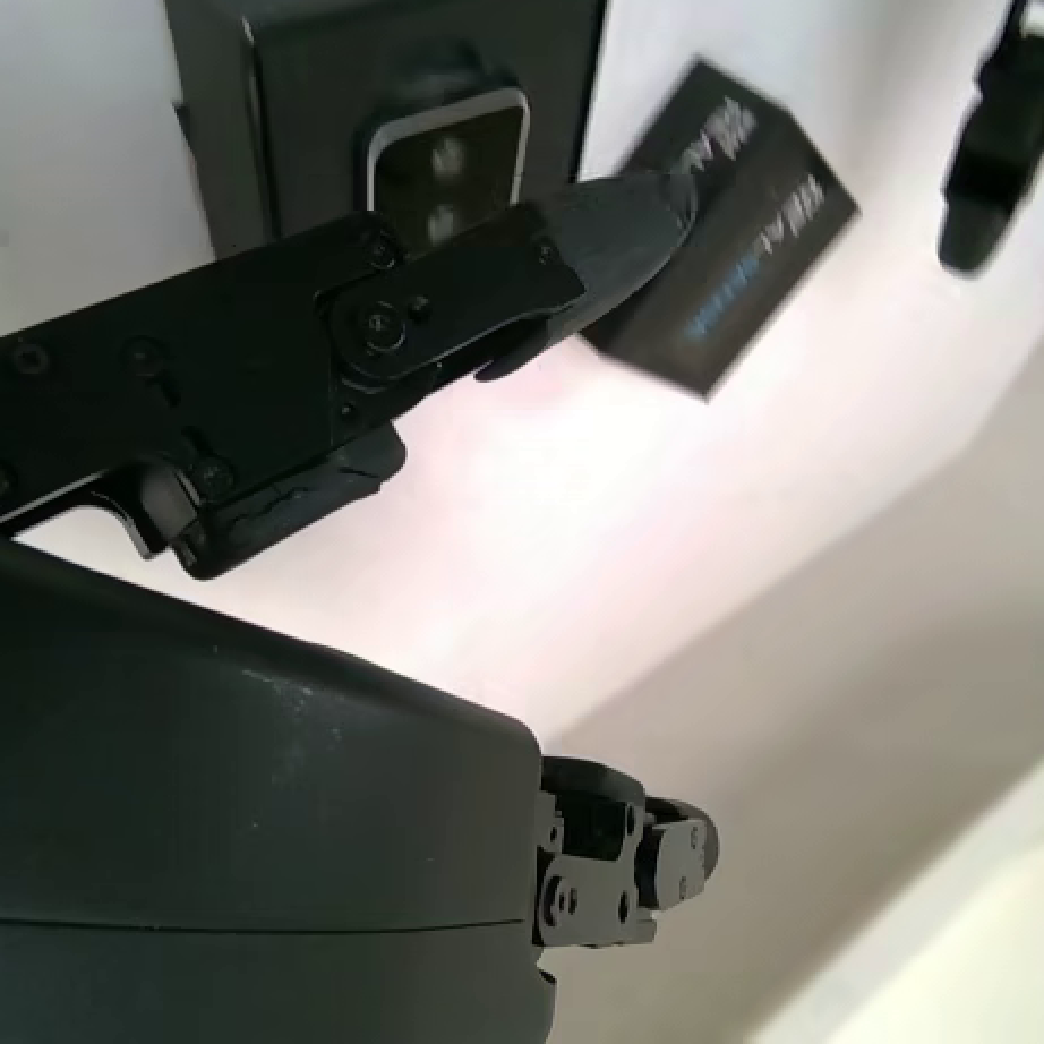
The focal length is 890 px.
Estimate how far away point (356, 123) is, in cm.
17.0
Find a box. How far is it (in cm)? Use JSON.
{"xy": [334, 71], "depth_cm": 16.1}
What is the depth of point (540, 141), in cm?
19.9
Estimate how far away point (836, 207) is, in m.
0.34
